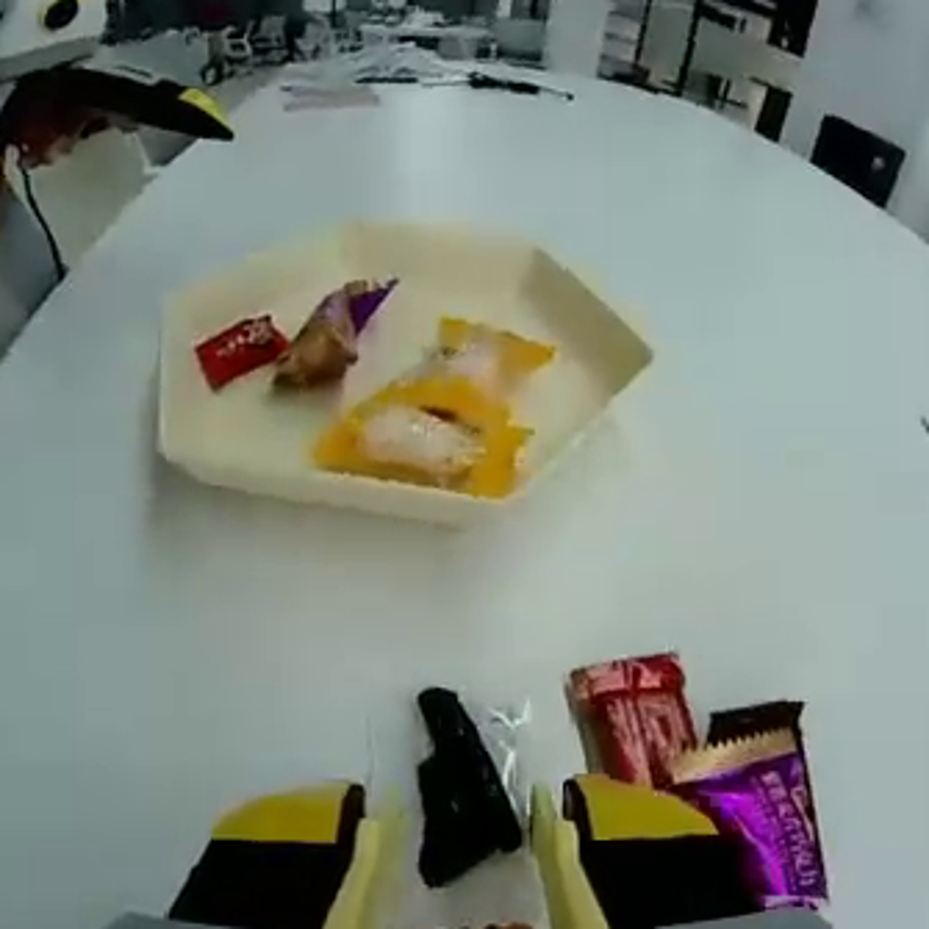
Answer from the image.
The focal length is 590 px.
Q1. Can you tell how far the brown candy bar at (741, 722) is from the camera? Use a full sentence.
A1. The distance from the camera to the brown candy bar at (741, 722) comes out to 15.0 cm.

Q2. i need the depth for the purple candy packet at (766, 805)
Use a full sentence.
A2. The distance from the camera to the purple candy packet at (766, 805) comes out to 12.4 cm.

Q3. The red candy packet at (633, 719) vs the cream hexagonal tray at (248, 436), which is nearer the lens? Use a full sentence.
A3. Out of the red candy packet at (633, 719) and the cream hexagonal tray at (248, 436), closest to the camera is the red candy packet.

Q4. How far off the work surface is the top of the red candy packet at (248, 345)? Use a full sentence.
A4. The top of the red candy packet at (248, 345) is 2.2 cm above the work surface.

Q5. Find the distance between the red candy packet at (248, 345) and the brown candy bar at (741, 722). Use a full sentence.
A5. Measured point to point, the red candy packet at (248, 345) and the brown candy bar at (741, 722) are 23.9 cm apart.

